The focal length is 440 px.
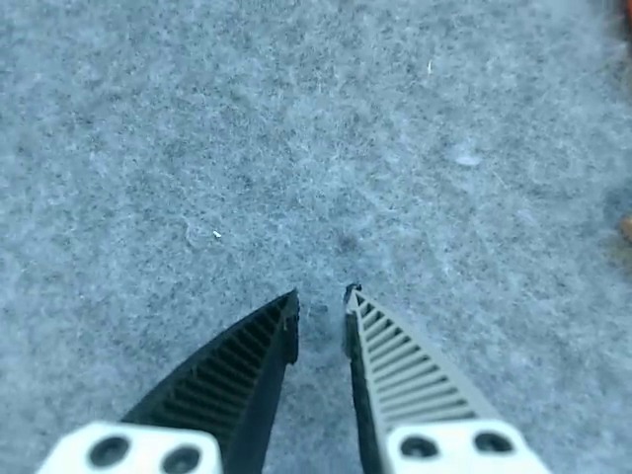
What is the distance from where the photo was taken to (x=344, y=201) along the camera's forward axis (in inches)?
5.39

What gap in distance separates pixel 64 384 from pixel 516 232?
0.148 metres

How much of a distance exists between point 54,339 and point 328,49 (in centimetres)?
12.9

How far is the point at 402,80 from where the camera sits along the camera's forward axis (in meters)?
0.138

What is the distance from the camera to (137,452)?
2.75 inches

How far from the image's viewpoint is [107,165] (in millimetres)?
151

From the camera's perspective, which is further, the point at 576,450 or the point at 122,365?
the point at 122,365

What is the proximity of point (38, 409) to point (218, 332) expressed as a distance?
0.065 meters

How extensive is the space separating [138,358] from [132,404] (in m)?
0.014

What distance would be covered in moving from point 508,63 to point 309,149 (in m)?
0.065

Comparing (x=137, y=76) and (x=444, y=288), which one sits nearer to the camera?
(x=444, y=288)

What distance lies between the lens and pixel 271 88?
14.5 cm

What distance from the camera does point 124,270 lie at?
0.146 m

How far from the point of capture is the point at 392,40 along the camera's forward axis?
0.461 ft

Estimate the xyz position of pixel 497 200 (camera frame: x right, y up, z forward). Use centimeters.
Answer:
(5.4, 1.1, 13.1)

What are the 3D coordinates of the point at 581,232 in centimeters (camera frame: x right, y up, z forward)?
(7.6, 0.2, 12.8)

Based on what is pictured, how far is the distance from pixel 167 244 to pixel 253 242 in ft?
0.094

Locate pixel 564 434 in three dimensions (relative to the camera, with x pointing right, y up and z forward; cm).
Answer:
(6.9, -5.3, 12.2)

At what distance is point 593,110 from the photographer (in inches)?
5.12

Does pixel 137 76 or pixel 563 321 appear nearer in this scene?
pixel 563 321

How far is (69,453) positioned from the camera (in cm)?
6.9
